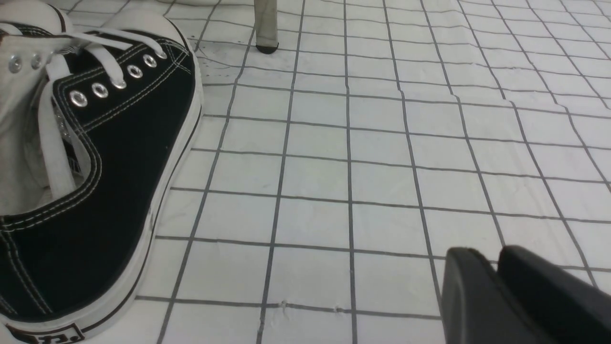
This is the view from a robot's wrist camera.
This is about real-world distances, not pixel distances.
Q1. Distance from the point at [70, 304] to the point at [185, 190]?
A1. About 10.9 centimeters

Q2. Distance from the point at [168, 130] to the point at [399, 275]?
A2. About 17.2 centimeters

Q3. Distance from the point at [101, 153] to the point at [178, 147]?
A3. About 7.5 centimeters

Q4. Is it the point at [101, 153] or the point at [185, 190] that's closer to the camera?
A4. The point at [101, 153]

